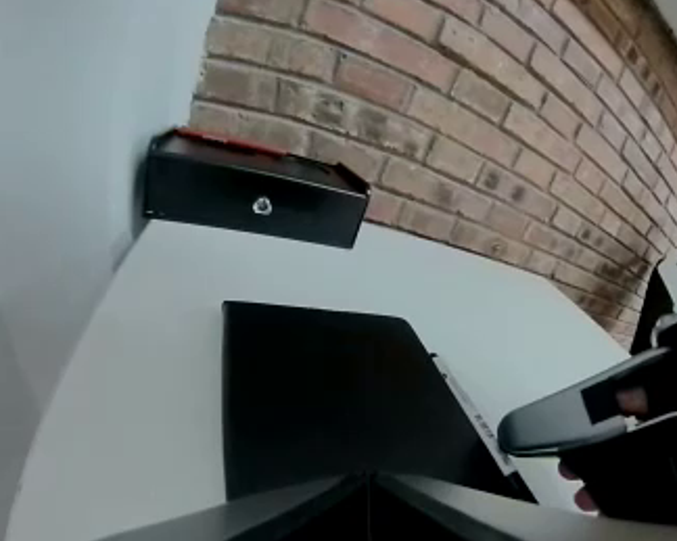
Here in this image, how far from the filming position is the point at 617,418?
0.330 ft

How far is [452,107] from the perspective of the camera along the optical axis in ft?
1.546

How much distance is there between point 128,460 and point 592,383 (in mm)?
215

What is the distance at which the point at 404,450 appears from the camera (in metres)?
0.144

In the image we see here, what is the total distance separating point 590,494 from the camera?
4.41 inches

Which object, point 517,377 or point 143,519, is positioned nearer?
point 143,519

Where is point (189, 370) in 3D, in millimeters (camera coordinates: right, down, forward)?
(-85, 54, 165)

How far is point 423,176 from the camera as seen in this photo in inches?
20.41

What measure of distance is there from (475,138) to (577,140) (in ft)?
0.865

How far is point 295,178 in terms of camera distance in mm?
334

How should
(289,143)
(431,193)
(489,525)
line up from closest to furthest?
(489,525), (289,143), (431,193)

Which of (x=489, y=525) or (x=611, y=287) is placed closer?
(x=489, y=525)

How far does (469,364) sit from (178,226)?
1.013ft

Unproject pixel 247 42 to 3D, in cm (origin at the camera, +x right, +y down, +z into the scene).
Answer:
(-11.9, -29.8, 37.2)

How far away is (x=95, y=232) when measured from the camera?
234mm

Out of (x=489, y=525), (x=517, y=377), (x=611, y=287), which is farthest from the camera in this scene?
(x=611, y=287)

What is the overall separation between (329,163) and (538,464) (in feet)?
1.458

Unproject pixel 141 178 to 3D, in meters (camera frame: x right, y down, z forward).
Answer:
(-0.208, -0.102, 0.310)

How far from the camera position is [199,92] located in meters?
0.387

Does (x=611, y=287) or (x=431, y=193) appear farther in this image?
(x=611, y=287)

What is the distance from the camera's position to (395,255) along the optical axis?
0.439 meters

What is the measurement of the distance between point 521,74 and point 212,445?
0.649 m

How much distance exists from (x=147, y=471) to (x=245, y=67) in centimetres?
45.0
